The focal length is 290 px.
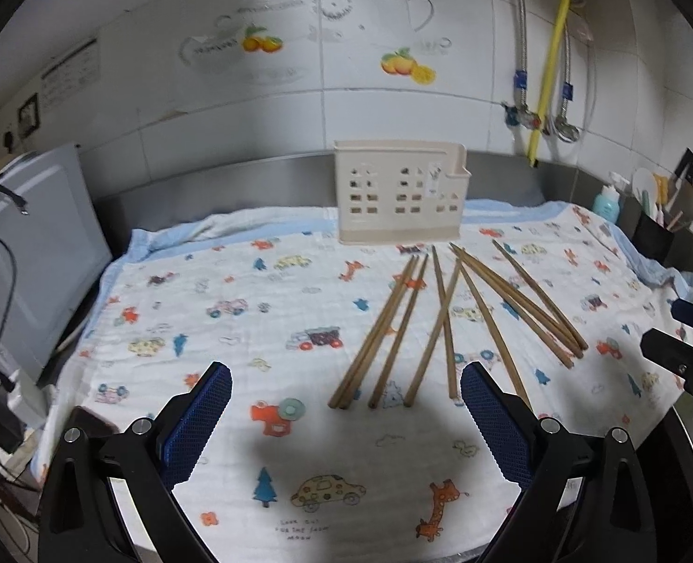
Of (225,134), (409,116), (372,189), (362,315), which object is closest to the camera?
(362,315)

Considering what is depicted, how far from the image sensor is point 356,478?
0.554 feet

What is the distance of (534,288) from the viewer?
0.322 metres

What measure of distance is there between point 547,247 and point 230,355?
0.497 m

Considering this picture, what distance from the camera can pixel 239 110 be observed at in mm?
388

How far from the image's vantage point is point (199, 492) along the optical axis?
149 millimetres

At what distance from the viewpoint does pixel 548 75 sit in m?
0.358

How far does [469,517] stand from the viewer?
0.439ft

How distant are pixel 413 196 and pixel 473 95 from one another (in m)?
0.285

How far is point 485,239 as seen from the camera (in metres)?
0.427

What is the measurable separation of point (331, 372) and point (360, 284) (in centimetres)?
12.8

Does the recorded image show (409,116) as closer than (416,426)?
No

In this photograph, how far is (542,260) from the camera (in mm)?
376

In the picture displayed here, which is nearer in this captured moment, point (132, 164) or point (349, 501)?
point (349, 501)

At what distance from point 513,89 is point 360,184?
0.419 metres

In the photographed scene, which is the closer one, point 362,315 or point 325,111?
point 362,315

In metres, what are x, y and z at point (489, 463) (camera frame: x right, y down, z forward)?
(0.109, 0.138, 0.166)

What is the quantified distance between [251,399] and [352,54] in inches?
19.63

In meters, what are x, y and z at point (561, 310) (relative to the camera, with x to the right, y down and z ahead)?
(0.273, 0.037, 0.290)

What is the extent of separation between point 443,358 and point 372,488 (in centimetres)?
13.6

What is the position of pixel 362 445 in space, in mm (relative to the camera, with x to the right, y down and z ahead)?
(12, 123, 190)

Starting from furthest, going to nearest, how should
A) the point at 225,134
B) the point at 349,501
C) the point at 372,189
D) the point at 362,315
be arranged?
the point at 225,134 → the point at 372,189 → the point at 362,315 → the point at 349,501

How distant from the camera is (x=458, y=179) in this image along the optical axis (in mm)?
366
